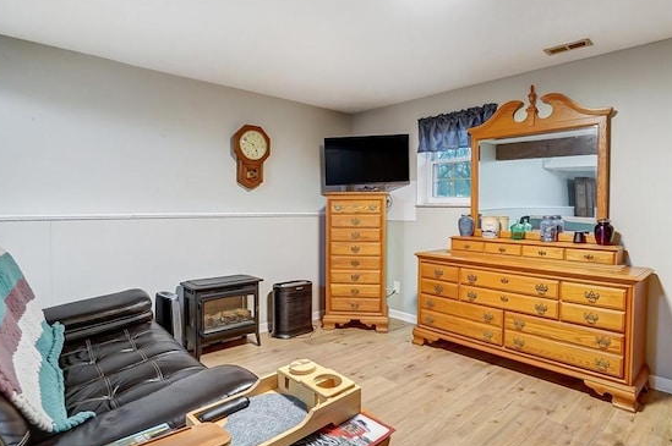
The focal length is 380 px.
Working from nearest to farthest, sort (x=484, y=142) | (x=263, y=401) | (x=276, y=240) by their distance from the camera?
(x=263, y=401), (x=484, y=142), (x=276, y=240)

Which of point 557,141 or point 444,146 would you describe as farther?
point 444,146

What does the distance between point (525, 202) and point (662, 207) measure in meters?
0.85

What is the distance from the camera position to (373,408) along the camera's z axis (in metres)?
2.20

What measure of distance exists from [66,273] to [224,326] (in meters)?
1.15

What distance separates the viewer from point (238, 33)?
7.77 ft

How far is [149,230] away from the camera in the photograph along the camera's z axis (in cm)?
305

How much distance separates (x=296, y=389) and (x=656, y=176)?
259cm

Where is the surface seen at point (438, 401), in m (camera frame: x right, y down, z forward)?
(0.62, 1.08, 2.27)

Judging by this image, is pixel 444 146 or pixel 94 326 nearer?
pixel 94 326

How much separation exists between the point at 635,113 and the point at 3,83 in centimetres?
410

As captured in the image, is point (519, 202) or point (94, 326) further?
point (519, 202)

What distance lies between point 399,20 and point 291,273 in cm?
254

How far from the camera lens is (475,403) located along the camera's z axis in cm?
224

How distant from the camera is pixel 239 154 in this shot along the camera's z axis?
3472mm

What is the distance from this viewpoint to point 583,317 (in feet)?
7.50

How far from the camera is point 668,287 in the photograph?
233cm

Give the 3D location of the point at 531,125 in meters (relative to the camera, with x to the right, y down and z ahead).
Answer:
(1.51, -0.76, 2.86)

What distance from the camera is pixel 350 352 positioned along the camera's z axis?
3079 millimetres

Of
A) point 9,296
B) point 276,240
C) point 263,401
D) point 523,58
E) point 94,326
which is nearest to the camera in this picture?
point 263,401

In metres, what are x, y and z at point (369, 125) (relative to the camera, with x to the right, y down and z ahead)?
(0.37, -1.09, 4.23)

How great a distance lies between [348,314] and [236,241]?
125 cm

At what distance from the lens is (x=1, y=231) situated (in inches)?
98.5
